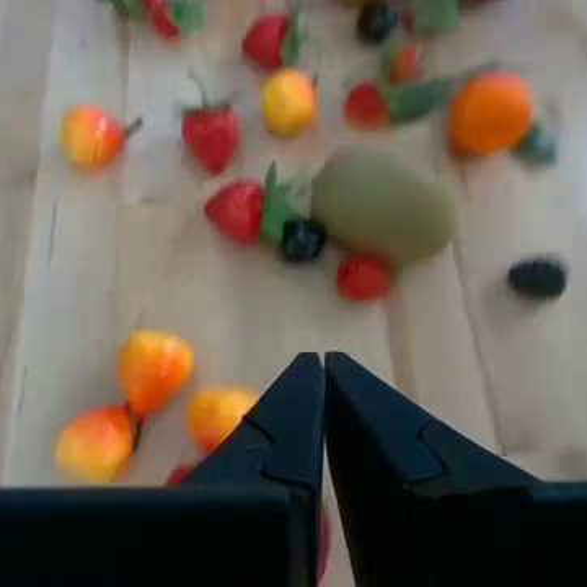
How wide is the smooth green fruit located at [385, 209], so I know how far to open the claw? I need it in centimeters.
About 4.5 centimeters.
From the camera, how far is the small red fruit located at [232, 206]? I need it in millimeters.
About 257 millimeters.
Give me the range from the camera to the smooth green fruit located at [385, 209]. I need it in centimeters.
About 24.6 centimeters.
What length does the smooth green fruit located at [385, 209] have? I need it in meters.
About 0.068 meters.
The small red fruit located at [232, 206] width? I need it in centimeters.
About 2.8 centimeters.
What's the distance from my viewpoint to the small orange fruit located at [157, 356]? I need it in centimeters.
About 22.5 centimeters.
